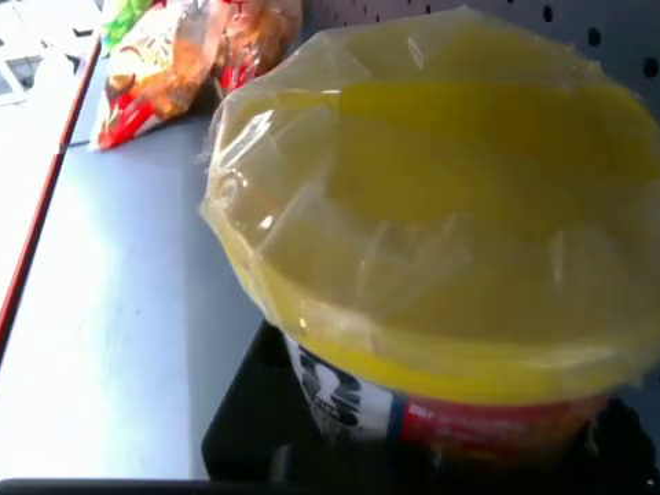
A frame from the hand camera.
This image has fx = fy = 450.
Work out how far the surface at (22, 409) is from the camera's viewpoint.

28 centimetres

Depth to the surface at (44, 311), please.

34 centimetres

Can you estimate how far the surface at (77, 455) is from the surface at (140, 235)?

18 centimetres

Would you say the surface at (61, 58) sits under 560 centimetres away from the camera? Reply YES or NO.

YES

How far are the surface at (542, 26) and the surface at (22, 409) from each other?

34 centimetres

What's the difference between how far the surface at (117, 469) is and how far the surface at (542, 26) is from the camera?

9 centimetres

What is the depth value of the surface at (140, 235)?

39 centimetres

